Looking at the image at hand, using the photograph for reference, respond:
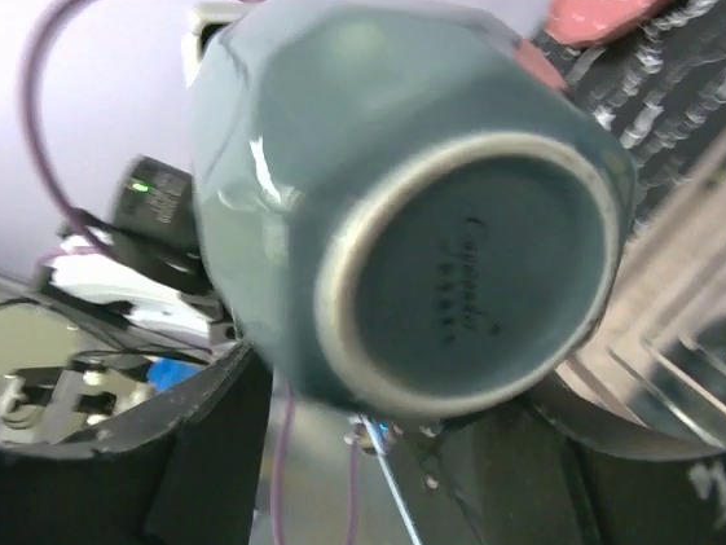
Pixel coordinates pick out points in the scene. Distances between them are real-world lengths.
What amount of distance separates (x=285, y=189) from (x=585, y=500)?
53mm

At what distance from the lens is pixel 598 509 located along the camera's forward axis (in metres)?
0.057

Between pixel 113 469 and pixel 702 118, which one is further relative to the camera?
pixel 702 118

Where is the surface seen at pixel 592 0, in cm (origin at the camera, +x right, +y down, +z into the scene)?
(29.2, -34.7, 63.4)

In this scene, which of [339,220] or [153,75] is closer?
[339,220]

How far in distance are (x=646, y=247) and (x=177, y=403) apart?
446 mm

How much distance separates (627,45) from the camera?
56.5 cm

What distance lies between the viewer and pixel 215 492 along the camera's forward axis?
92 millimetres

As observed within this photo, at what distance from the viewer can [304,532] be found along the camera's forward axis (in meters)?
0.642

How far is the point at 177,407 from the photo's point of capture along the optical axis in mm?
88

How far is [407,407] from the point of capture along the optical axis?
0.246 feet

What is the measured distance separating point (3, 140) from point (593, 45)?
2.443 feet

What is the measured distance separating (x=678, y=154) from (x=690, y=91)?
72mm

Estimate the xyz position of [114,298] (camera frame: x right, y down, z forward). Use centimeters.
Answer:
(-23.7, 2.5, 48.6)

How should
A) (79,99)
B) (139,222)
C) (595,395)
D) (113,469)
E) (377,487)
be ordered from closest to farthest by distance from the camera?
1. (113,469)
2. (139,222)
3. (595,395)
4. (377,487)
5. (79,99)

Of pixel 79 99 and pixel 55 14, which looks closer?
pixel 55 14

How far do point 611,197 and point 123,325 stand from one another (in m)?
0.571

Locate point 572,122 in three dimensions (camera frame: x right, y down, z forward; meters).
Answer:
(0.028, -0.020, 0.067)

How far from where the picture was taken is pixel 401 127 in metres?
0.062

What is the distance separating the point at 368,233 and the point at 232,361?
66 mm

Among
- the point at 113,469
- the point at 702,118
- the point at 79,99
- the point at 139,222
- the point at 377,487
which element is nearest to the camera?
the point at 113,469

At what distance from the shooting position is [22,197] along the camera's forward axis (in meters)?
0.675

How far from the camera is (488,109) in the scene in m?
0.063
